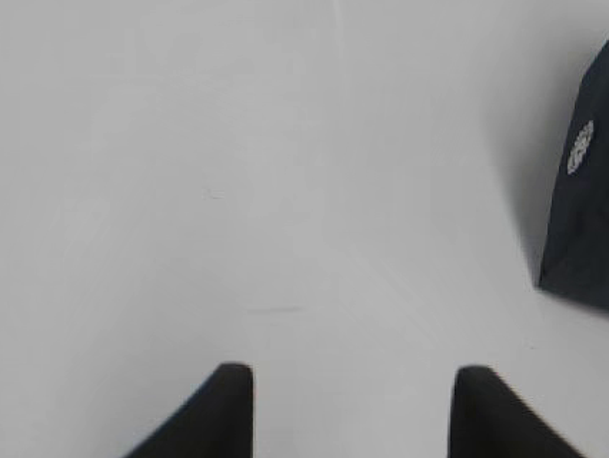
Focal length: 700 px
Give the depth of the small pale round emblem located at column 582, row 146 relative to the camera. In inches, please. No need to be exact. 15 inches
What's the distance from my viewpoint to the bare white table located at column 239, row 150 (inches)? No need to be exact. 20 inches
From the camera's point of view, is the spot at column 556, row 162 or the spot at column 258, row 35 farther away? The spot at column 258, row 35
